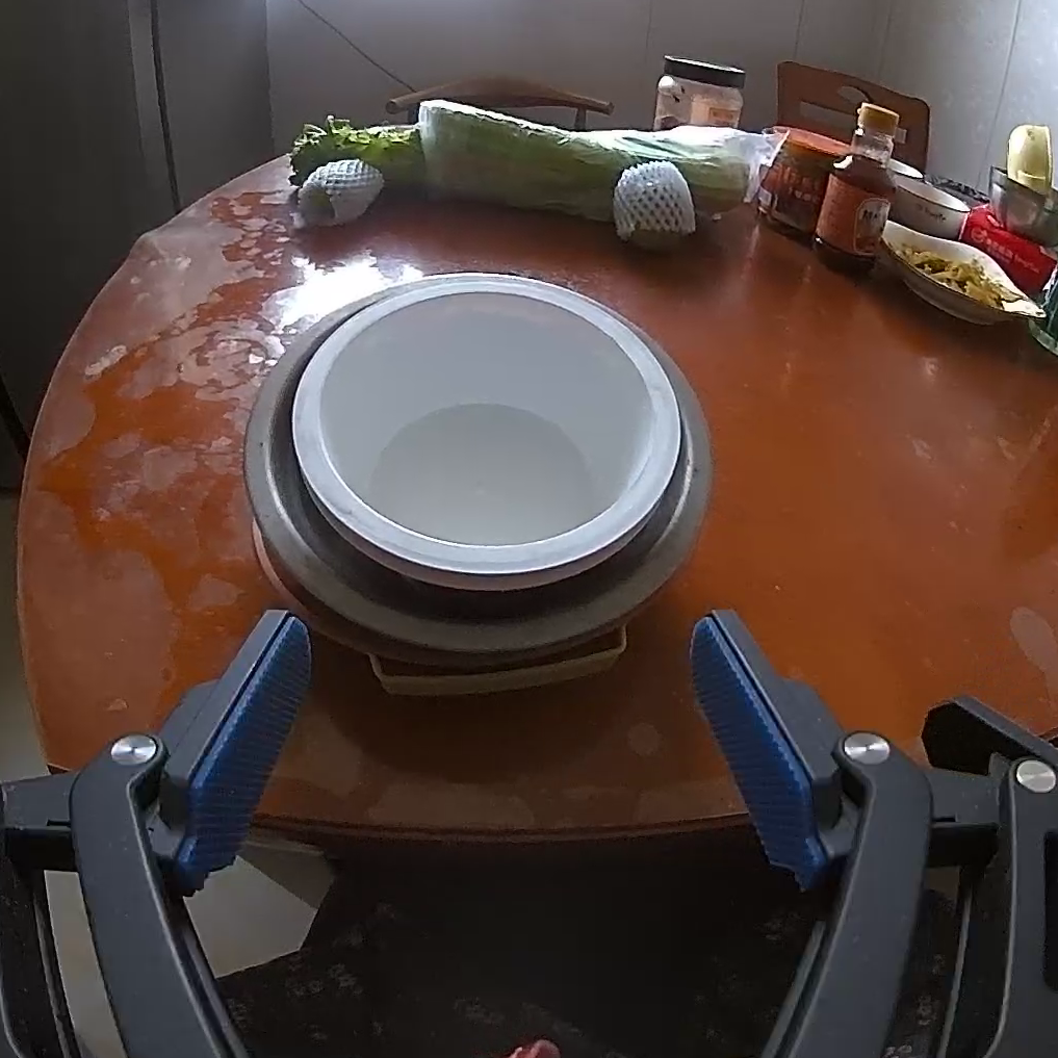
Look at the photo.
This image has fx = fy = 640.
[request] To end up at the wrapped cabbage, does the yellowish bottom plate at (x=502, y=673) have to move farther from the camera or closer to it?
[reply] farther
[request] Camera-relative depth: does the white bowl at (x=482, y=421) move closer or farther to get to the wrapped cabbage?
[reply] farther
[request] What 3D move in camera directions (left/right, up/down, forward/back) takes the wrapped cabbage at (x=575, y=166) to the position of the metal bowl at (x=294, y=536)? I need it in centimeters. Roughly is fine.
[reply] left by 11 cm, down by 25 cm and back by 30 cm
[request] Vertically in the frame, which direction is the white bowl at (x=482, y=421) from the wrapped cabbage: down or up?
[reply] down
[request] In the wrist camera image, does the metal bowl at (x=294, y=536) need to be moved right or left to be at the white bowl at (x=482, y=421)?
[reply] right
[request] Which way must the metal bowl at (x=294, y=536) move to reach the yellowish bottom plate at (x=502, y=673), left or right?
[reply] right
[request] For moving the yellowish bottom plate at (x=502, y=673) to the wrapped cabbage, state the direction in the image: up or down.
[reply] up
